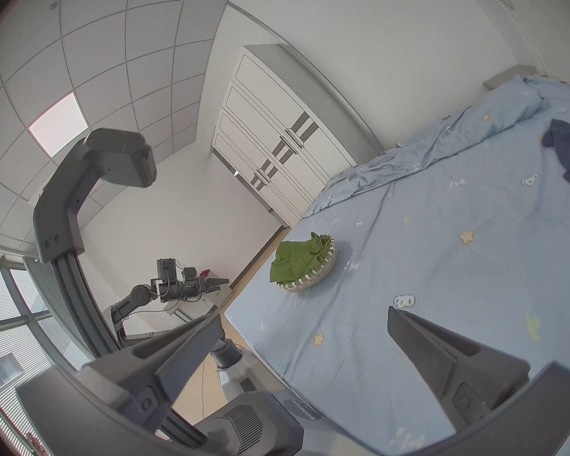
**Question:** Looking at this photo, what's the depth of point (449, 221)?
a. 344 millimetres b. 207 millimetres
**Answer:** a

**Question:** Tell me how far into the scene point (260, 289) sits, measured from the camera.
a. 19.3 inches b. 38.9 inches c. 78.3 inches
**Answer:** b

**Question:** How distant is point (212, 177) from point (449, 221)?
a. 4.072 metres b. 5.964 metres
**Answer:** a

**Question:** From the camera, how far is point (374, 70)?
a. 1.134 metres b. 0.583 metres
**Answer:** a

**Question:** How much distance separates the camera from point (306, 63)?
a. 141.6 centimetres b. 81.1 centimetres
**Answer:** a

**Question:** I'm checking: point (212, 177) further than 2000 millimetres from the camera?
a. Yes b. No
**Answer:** a

